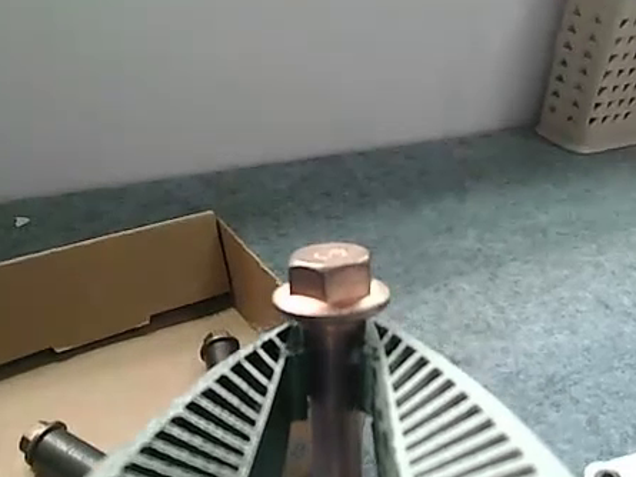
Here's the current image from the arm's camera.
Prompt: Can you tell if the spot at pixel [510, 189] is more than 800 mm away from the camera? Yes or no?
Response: No

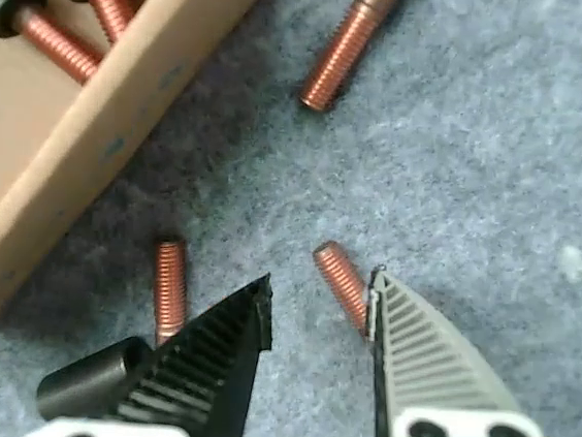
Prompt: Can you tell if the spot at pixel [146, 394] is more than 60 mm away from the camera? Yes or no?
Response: Yes

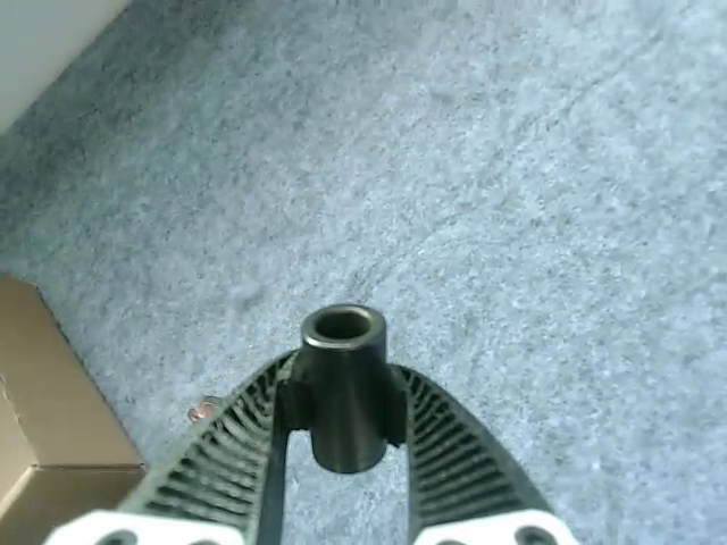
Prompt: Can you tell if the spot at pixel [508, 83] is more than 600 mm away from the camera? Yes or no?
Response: No

